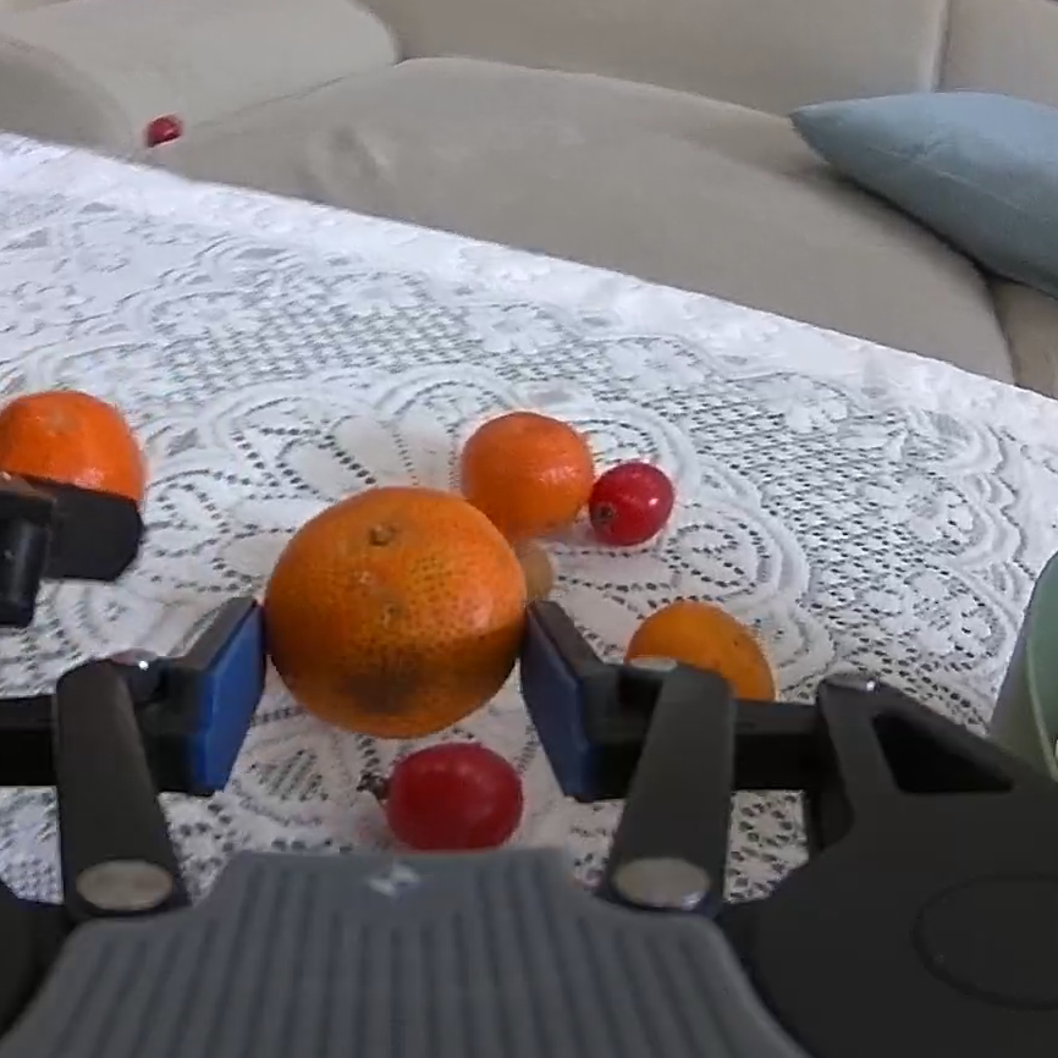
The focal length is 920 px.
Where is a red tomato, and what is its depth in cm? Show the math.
Position in the image: (632, 501)
Opposite edges: (631, 461), (631, 547)
Span in the image = 547 - 461 = 86 px
Real span ≈ 3.0 cm
Distance = focal length · real span / span in the image = 920 · 3.0 / 86 = 32.1 cm
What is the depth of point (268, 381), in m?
0.41
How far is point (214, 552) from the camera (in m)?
0.30
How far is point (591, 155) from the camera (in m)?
0.73
